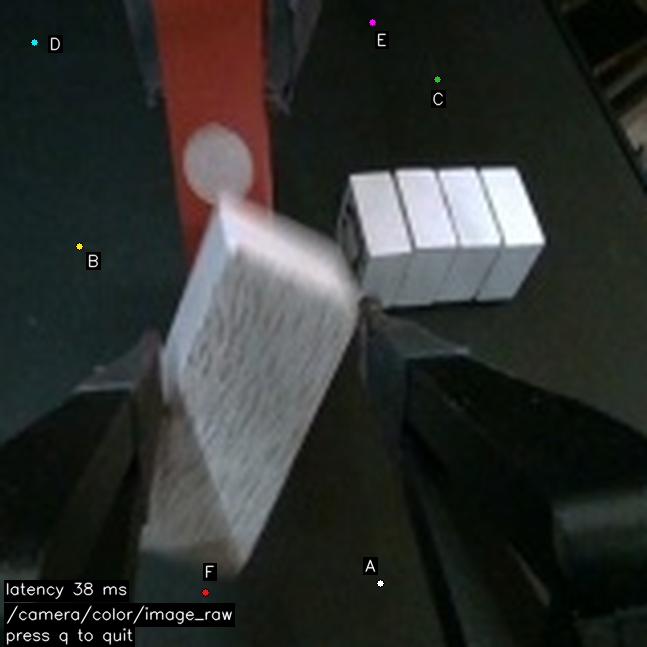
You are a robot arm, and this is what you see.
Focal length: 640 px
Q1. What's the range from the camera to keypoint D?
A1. approximately 372 millimetres

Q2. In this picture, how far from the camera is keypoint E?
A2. approximately 442 millimetres

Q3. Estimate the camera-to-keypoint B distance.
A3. approximately 322 millimetres

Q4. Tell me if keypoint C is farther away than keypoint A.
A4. yes

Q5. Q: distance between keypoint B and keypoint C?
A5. approximately 249 millimetres

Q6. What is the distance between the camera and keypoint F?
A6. approximately 272 millimetres

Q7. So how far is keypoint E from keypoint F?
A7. approximately 308 millimetres

